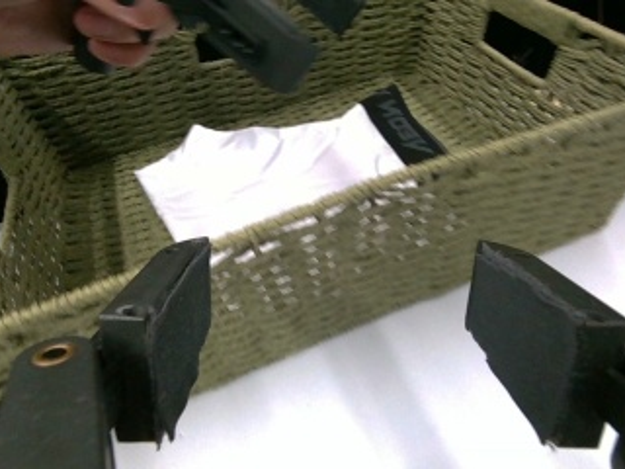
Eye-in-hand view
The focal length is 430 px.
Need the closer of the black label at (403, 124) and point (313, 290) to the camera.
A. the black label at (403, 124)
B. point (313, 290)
B. point (313, 290)
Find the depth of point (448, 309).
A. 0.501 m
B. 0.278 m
B. 0.278 m
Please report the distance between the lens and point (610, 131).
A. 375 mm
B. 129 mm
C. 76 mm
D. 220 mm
D. 220 mm
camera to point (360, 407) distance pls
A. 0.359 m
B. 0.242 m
B. 0.242 m
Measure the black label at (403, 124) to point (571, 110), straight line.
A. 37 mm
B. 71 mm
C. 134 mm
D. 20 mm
C. 134 mm
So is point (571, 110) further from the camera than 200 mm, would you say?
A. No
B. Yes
B. Yes
